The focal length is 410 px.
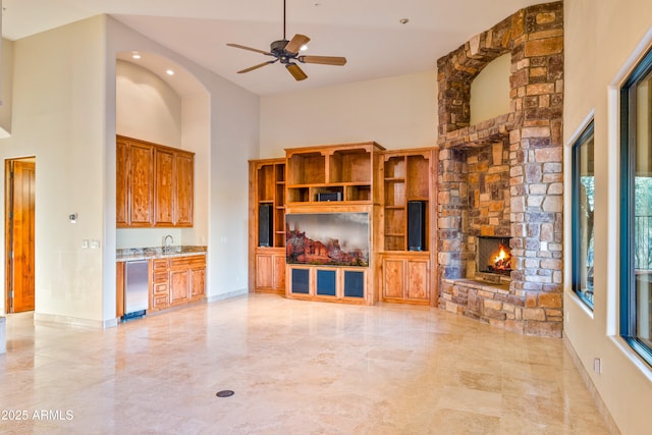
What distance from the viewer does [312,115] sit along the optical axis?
8.63 meters

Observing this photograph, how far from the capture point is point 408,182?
764 cm

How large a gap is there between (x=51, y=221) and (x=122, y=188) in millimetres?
1083

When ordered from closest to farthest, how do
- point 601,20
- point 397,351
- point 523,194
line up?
1. point 601,20
2. point 397,351
3. point 523,194

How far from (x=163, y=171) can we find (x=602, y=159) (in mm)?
6183

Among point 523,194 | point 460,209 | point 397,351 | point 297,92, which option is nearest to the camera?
point 397,351

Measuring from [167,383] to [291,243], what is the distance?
4367mm

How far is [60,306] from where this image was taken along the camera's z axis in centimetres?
587

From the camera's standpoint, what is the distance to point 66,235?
5.84m

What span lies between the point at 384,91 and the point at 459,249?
3.34m

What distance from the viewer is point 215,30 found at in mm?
6043

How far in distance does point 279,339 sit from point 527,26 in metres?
5.12

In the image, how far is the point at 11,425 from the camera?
9.43 ft

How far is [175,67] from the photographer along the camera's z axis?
699cm

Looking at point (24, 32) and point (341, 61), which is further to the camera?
point (24, 32)

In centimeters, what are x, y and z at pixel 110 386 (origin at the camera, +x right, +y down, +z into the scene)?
(-187, 146, 356)

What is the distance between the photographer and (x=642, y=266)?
102 inches

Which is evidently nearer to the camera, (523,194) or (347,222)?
(523,194)

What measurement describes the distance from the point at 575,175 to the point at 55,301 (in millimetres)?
7112

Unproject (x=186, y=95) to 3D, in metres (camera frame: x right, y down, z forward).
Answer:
(-2.63, -2.31, 7.77)

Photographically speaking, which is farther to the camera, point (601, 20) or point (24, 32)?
point (24, 32)

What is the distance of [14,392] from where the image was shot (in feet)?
11.2

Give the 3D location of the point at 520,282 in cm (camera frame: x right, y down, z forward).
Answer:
(257, 86, 544)
